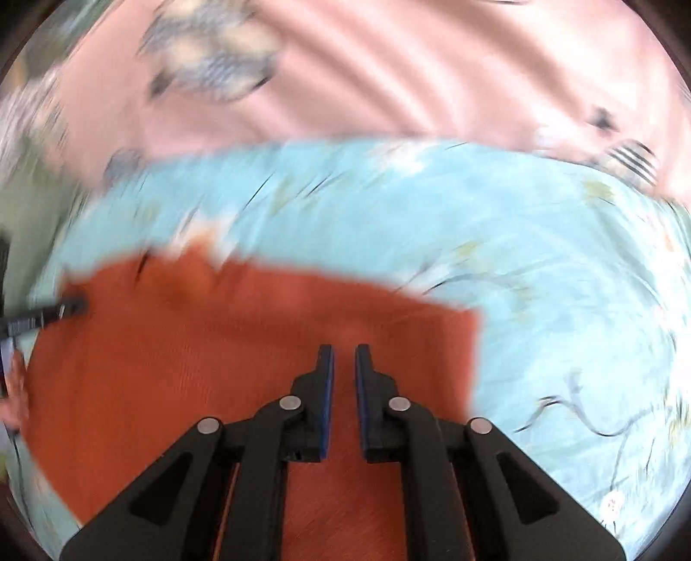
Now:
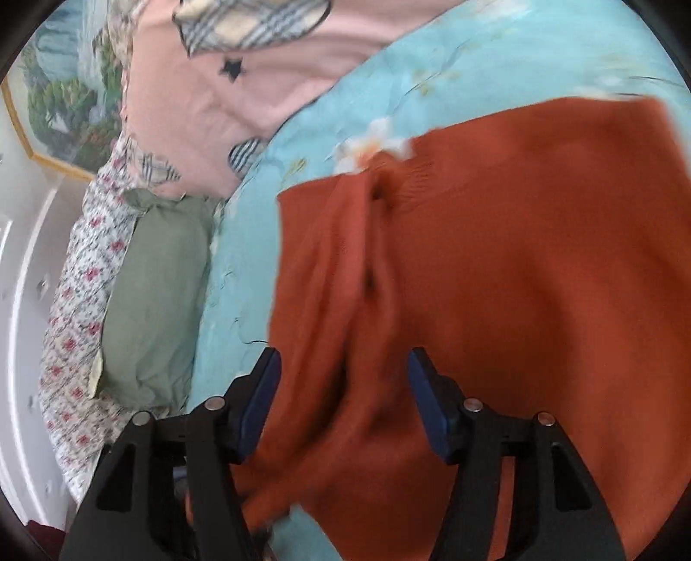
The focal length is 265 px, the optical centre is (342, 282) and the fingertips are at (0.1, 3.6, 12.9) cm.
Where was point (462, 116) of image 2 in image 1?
[287, 250]
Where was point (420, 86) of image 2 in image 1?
[279, 199]
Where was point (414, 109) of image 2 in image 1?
[259, 220]
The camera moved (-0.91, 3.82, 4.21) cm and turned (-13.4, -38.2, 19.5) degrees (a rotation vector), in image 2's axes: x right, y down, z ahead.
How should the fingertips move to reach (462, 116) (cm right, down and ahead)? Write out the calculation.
Same point in image 1: (287, 250)
Lens distortion: too large to triangulate
Depth by eye ≈ 15.6 cm
Right of the camera ≈ 9.1 cm
Down from the camera ≈ -12.6 cm
Offset = (right, down, depth) - fingertips = (9.1, -12.6, 15.6) - (0.1, 3.6, 12.9) = (9.0, -16.2, 2.7) cm
Would the fingertips close on that exact spot? no
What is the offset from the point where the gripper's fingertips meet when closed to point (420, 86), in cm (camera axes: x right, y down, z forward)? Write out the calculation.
Same point in image 1: (279, 199)
Lens distortion: too large to triangulate
Depth by eye ≈ 19.6 cm
Right of the camera ≈ 7.6 cm
Down from the camera ≈ -19.0 cm
Offset = (right, down, depth) - fingertips = (7.6, -19.0, 19.6) - (0.1, 3.6, 12.9) = (7.5, -22.6, 6.7) cm
Would the fingertips close on that exact spot? no
